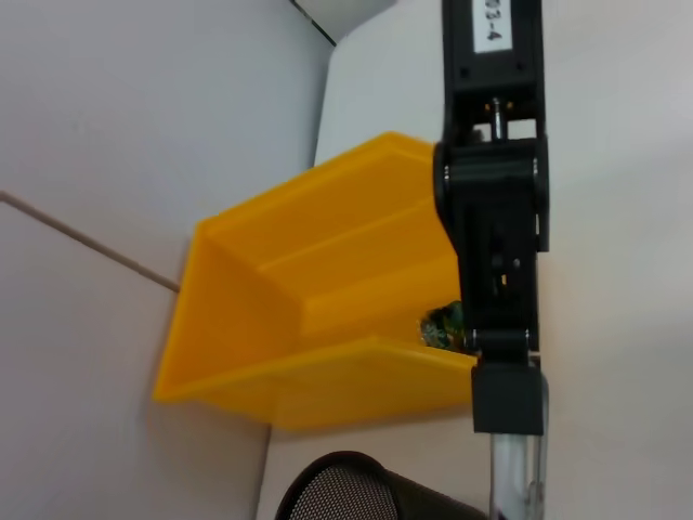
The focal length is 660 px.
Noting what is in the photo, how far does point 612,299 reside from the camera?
0.381 m

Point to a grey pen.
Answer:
(517, 477)

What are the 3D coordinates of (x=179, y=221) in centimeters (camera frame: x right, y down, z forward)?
(-12.2, -3.1, 50.5)

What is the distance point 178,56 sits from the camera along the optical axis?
0.561 m

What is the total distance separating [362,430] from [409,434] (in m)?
0.041

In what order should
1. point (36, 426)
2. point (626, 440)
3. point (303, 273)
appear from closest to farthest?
1. point (626, 440)
2. point (36, 426)
3. point (303, 273)

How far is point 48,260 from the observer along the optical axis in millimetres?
413

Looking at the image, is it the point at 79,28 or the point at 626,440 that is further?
the point at 79,28

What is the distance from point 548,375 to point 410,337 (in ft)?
0.349

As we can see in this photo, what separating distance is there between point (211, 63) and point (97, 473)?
0.360 meters

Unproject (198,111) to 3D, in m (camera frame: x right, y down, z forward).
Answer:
(-0.119, -0.128, 0.560)

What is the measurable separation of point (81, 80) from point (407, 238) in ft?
0.844

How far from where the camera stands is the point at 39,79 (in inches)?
17.57

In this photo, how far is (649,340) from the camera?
14.03 inches

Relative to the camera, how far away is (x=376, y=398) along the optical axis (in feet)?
1.320

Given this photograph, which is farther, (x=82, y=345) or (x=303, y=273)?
(x=303, y=273)

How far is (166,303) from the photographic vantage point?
474 mm

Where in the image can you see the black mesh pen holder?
(357,493)

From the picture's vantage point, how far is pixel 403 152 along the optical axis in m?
0.392
